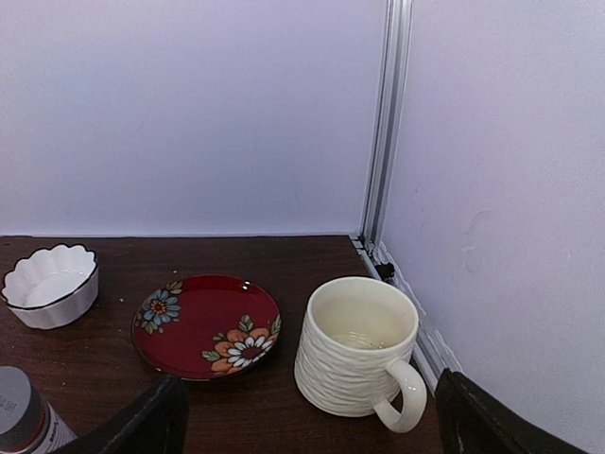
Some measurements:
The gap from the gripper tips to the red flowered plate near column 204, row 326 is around 25.5 centimeters.
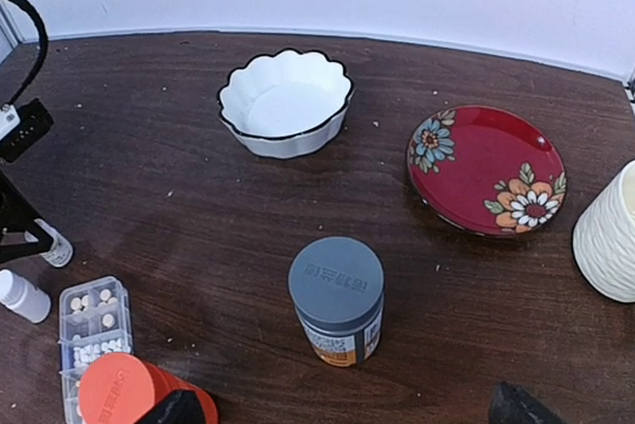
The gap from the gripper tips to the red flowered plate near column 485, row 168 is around 33.2 centimeters.
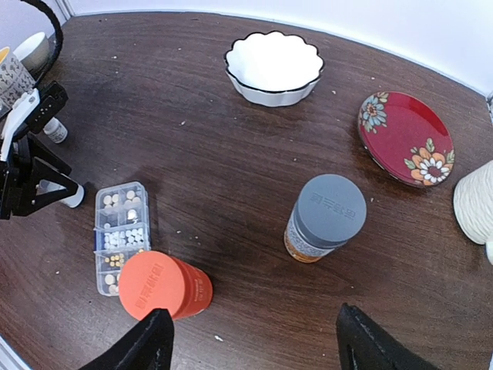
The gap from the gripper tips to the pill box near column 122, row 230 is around 24.2 centimeters.
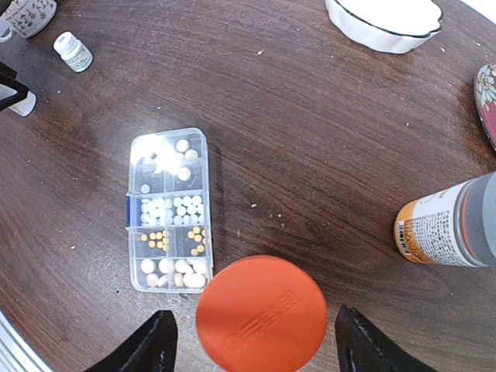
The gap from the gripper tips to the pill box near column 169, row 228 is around 13.4 centimeters.
